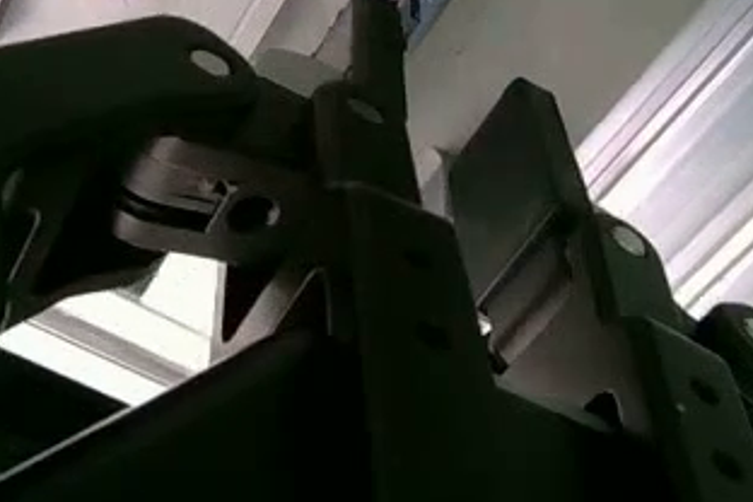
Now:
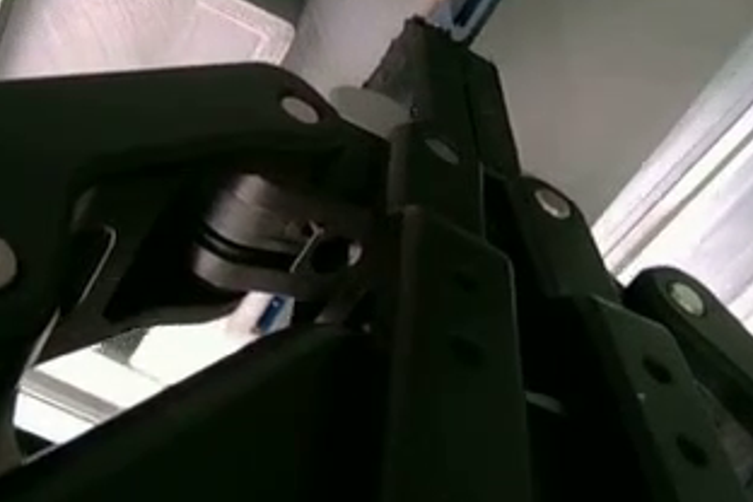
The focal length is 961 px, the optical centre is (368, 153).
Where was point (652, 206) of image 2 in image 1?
[622, 145]
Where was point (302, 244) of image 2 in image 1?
moved
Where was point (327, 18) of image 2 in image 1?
out of view
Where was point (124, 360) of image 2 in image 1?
[138, 298]
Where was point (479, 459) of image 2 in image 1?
on the gripper
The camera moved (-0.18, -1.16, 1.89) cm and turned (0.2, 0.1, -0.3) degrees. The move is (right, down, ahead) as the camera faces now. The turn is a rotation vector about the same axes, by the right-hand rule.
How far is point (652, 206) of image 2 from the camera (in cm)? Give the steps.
Same point in image 1: (622, 145)
Lens distortion: small
Without the rotation = (622, 145) rotated by (-0.2, -0.1, 0.3) degrees = (620, 150)
Disparity in y = 150 - 206 = -56 px
Pixels from centre = 150 - 153 = -3 px
Depth = (focal length · move down - pixels from centre · move ahead) / disparity = (961 · (-1.16) - (-3) · 1.89) / (-56) = (-1114.76 - (-5.67)) / (-56) = -1109.09 / (-56) = 19.8 cm
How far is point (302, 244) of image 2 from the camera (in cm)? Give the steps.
Same point in image 1: it moved, so can't triangulate
Depth by eye ≈ 11.6 cm
